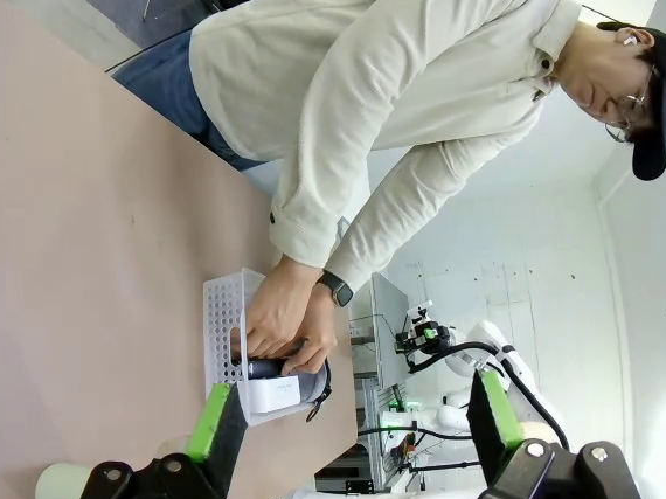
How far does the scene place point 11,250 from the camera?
30.4 centimetres

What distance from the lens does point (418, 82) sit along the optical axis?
0.587 m

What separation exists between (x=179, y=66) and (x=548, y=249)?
333.3 cm

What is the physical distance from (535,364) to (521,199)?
139.0 centimetres

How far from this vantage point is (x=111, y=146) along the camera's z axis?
448mm

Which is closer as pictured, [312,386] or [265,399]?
[265,399]

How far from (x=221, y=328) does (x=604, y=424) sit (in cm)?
347.9

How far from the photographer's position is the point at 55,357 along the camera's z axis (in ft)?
1.091

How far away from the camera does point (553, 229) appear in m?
3.249

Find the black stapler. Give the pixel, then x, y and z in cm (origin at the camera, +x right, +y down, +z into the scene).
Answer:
(264, 369), at (-10.4, 18.4, 62.4)

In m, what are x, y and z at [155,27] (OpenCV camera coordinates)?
(-0.826, -1.051, 1.683)

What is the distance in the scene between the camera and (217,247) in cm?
64.4

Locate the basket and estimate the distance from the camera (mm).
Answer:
[221, 323], 563 mm

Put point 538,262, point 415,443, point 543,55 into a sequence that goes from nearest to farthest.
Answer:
point 543,55 → point 415,443 → point 538,262

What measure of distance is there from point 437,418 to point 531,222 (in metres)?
2.069

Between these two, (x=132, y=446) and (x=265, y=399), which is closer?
(x=132, y=446)

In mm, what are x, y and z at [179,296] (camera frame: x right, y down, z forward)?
(-205, 62, 537)

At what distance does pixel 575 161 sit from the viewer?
296.0 cm

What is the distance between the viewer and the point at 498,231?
341.4 centimetres
